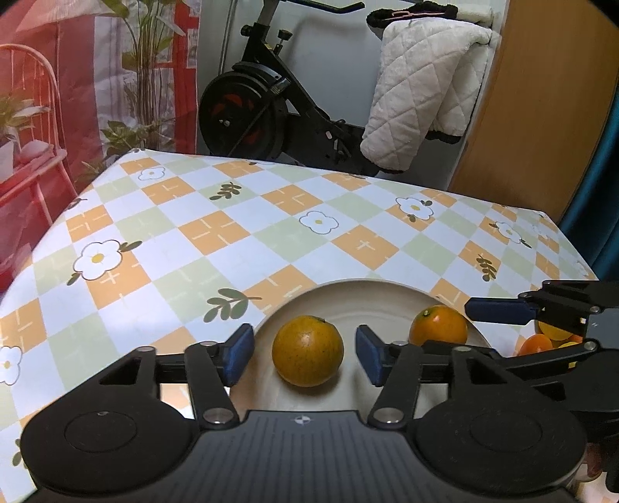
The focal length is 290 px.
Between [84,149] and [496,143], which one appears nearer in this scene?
[496,143]

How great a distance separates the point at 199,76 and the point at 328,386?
1.47m

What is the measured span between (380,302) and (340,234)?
4.27 inches

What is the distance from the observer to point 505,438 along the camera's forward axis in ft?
0.14

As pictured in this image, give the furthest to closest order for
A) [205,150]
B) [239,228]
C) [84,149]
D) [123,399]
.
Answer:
[205,150] → [84,149] → [239,228] → [123,399]

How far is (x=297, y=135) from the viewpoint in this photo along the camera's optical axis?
1080 millimetres

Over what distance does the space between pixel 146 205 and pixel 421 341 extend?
0.32m

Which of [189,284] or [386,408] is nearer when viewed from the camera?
[386,408]

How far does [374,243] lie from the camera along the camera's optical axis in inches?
12.14

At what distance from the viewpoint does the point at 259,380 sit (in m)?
0.17

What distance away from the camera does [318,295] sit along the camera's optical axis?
210 mm

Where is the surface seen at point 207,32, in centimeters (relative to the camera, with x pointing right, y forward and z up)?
(-45.9, 100.3, 110.8)

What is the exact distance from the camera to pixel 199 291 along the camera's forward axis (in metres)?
0.23

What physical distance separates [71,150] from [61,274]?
0.59m

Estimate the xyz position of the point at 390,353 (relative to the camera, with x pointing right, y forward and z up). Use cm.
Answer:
(3.4, 10.7, -3.6)

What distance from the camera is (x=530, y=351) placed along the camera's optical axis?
191 mm

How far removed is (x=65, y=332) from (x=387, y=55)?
92.3 centimetres

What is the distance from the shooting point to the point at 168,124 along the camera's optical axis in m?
0.80

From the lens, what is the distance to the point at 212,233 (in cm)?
28.2

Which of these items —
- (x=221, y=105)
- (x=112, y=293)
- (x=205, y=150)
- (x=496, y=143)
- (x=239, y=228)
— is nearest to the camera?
(x=112, y=293)

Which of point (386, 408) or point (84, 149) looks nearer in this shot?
point (386, 408)

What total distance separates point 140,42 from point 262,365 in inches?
34.84

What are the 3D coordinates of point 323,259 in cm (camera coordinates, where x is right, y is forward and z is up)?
(1.9, 27.7, 0.3)
